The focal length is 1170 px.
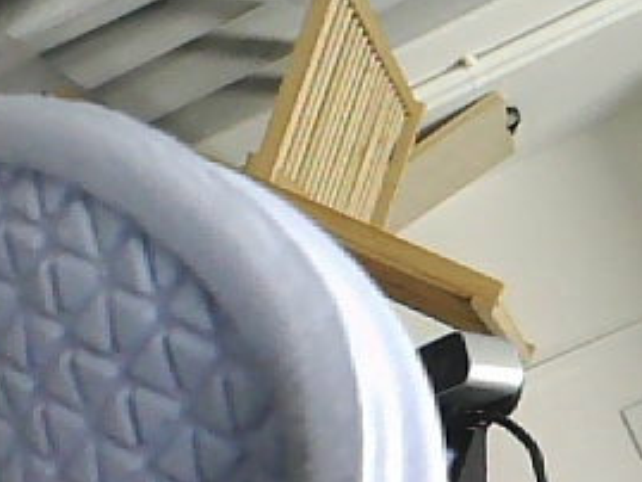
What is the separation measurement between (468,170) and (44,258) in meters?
1.560

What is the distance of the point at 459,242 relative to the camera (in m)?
1.779

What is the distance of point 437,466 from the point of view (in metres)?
0.108

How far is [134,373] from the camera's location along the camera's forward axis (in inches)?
5.11

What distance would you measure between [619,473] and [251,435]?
161.4 cm

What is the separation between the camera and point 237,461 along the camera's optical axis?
0.121 m

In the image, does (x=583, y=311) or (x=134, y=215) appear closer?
(x=134, y=215)

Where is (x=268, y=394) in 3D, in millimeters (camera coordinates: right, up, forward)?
(-5, -15, 117)

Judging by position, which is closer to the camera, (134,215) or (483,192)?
(134,215)

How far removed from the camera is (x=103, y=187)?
0.136m

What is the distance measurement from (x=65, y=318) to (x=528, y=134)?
1.583m

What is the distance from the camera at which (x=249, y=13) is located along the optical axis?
109.7 cm

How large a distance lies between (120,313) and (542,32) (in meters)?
1.291

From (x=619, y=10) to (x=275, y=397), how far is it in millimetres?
1329

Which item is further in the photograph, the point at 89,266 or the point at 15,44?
the point at 15,44

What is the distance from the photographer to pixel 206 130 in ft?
4.183

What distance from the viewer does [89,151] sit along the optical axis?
0.139 meters

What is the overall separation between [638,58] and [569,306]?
37.9cm

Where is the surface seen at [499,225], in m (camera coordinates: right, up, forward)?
(0.271, 0.023, 1.770)

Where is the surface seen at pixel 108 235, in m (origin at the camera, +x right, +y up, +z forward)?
(-0.024, 0.001, 0.135)

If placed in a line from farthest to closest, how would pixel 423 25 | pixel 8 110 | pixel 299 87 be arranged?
pixel 423 25 > pixel 299 87 > pixel 8 110

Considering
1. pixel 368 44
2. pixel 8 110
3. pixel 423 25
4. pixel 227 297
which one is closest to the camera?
pixel 227 297

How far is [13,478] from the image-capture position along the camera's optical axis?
0.144 meters
